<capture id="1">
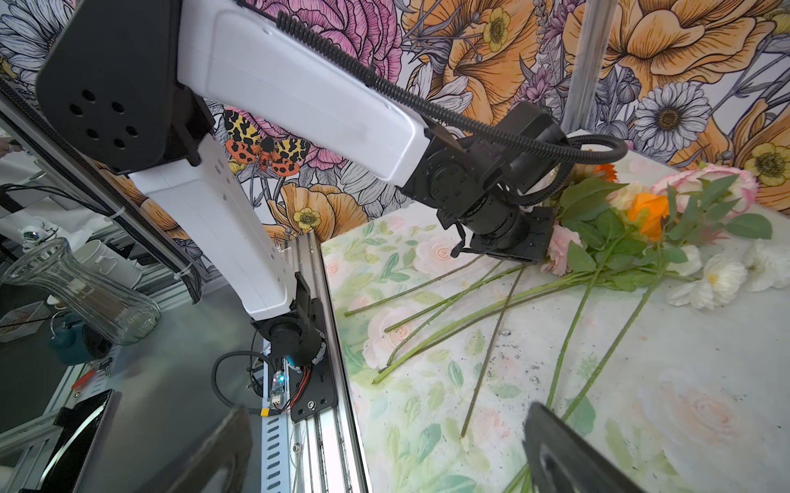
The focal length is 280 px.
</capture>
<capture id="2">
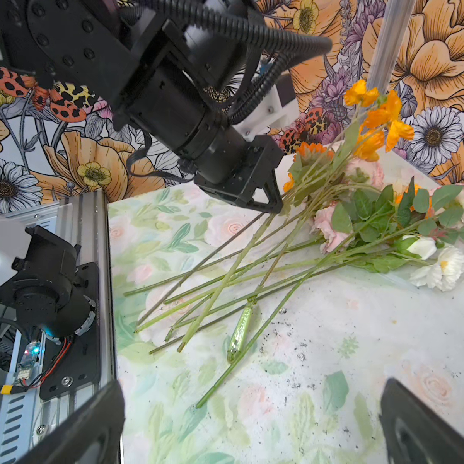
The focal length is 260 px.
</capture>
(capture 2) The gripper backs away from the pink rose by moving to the left.
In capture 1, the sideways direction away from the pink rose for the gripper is left.
